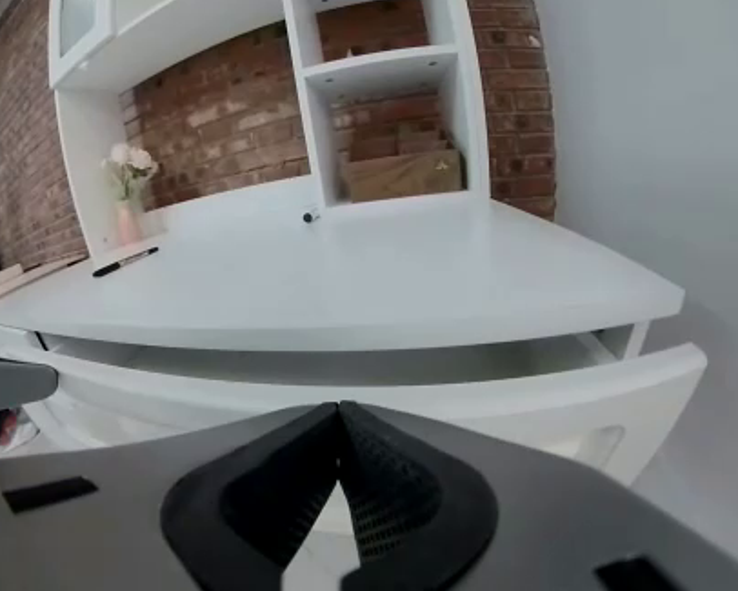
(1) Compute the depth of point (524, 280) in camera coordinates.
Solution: About 0.159 meters from the camera.
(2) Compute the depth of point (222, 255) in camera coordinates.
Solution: About 0.315 meters from the camera.
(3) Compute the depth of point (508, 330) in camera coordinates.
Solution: About 0.128 meters from the camera.
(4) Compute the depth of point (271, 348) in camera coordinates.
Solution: About 0.146 meters from the camera.
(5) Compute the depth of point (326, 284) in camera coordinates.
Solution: About 0.191 meters from the camera.
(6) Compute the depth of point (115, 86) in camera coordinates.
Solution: About 0.484 meters from the camera.
